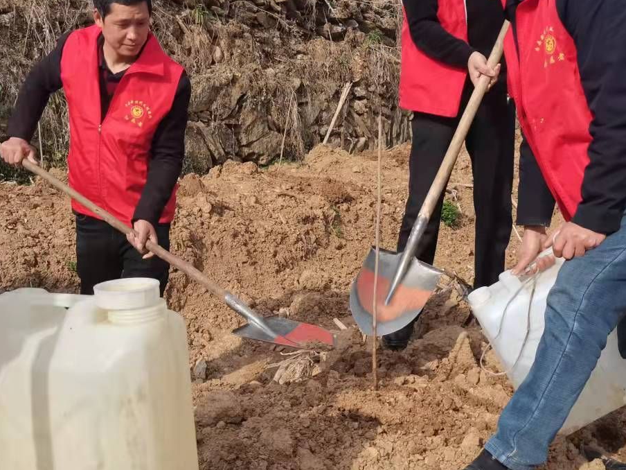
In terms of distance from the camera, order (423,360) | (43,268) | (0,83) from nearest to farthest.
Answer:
1. (423,360)
2. (43,268)
3. (0,83)

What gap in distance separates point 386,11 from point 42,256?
19.1ft

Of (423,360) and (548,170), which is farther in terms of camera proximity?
(423,360)

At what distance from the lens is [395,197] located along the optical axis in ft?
21.6

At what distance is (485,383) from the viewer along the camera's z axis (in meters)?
3.11

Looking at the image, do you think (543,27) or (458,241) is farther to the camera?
(458,241)

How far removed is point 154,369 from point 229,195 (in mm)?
4205

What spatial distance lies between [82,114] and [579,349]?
6.45ft

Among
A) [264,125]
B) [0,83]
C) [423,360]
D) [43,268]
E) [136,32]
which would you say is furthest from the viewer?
[264,125]

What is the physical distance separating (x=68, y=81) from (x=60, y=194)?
7.71 ft

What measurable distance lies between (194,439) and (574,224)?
1.14 meters

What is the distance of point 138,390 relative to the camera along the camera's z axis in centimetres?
165

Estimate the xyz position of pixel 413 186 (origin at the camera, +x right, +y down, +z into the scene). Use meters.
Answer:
(0.42, -0.20, 3.28)

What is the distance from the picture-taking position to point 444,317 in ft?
12.9

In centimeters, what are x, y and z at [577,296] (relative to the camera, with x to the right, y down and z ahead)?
(71, 17, 209)

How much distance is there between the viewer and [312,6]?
8.48 meters

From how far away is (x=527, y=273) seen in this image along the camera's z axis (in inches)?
99.8

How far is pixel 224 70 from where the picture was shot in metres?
7.15

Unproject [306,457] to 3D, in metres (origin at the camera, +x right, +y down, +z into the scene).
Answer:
(-0.02, 0.75, 2.59)

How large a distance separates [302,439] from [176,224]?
2.67m

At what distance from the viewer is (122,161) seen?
2.98 meters

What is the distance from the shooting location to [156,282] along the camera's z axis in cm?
162
